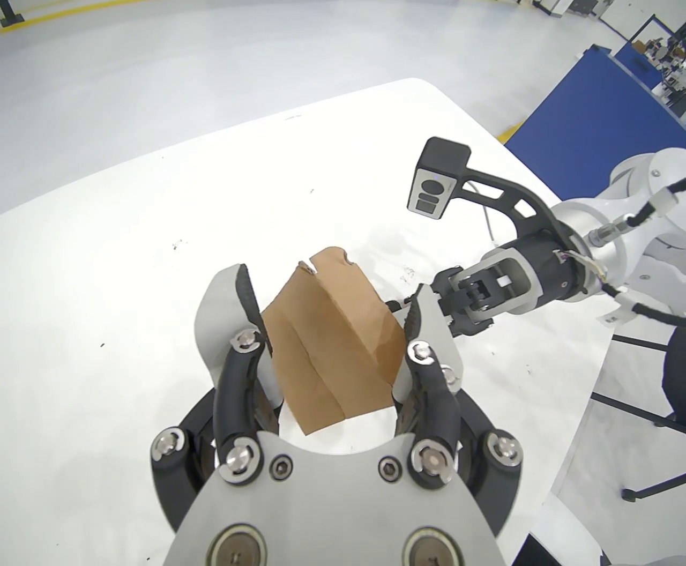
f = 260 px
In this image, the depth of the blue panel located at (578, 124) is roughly 36.6 in.
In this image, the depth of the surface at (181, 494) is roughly 2.5 in.
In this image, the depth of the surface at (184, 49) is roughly 55.1 in.
